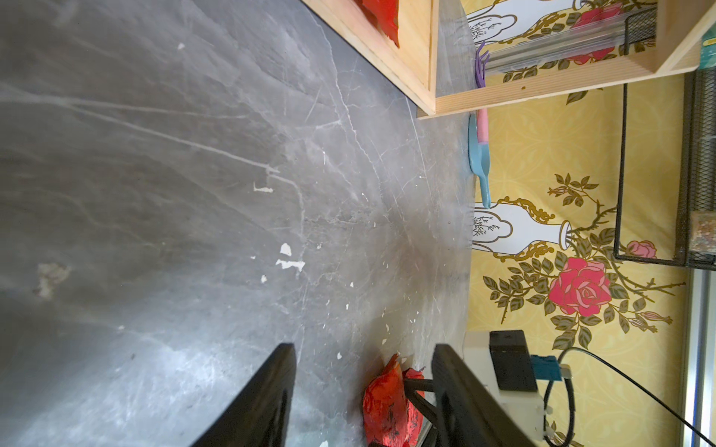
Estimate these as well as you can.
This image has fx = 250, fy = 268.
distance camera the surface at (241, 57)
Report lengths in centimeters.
13.3 cm
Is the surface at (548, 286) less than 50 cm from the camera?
no
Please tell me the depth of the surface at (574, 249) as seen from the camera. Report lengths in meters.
0.598 m
